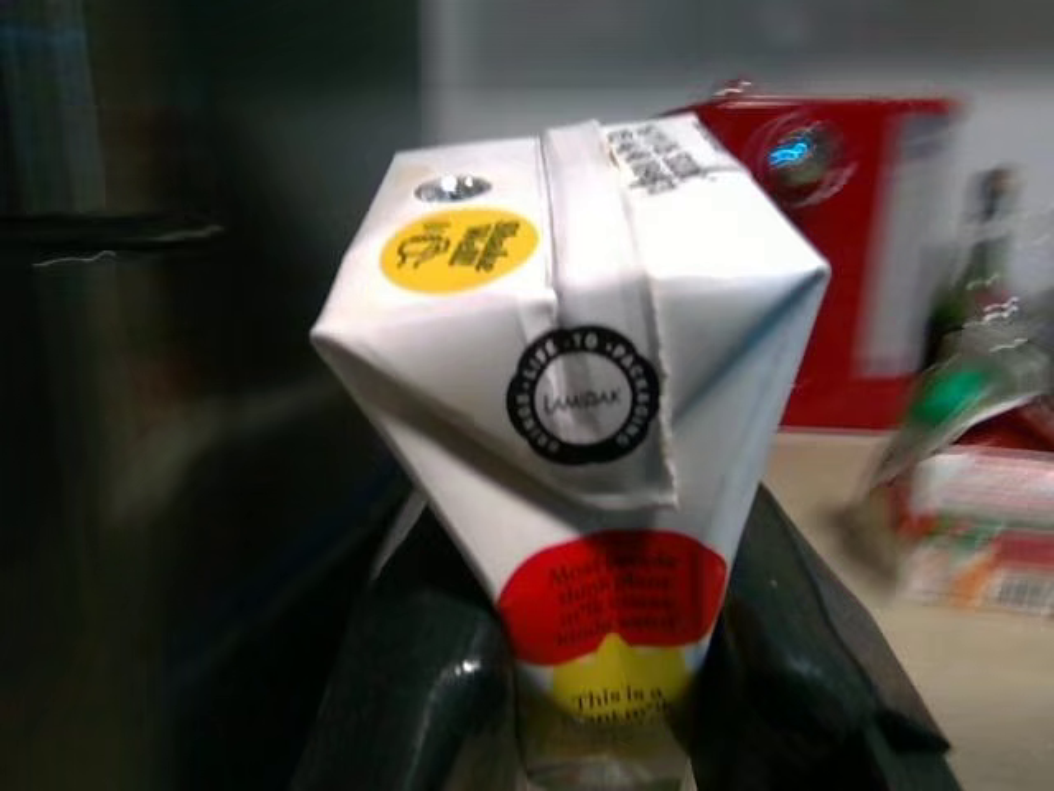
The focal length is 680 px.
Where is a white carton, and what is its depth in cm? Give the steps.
Pixel: (568, 341)
Edges: (330, 365), (752, 489)
Size in pixels = sqrt((752 - 330)^2 + (489 - 365)^2) = 440 px
Actual size: about 3.7 cm
Distance from the camera = focal length * actual size / size in pixels = 680 * 3.7 / 440 = 5.7 cm
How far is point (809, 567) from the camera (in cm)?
6.2
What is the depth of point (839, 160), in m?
0.48
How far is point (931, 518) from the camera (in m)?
0.26
